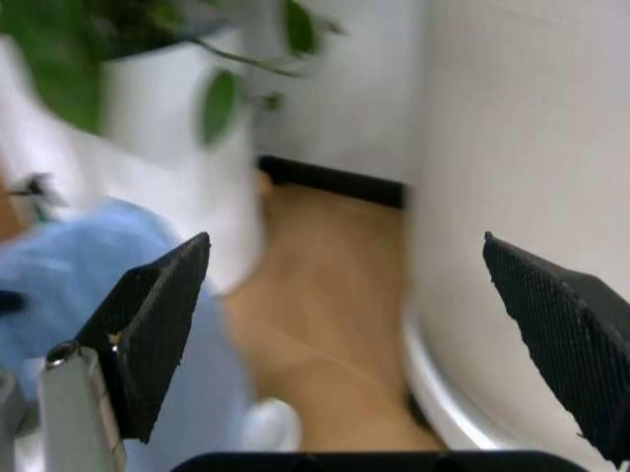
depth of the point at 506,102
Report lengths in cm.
~23.7 cm
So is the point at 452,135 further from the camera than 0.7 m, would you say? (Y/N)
N
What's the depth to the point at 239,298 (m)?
~0.747 m
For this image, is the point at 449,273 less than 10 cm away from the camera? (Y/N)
N
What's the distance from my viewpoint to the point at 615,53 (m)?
~0.180 m
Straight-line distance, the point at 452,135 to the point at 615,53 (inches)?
~4.9 in
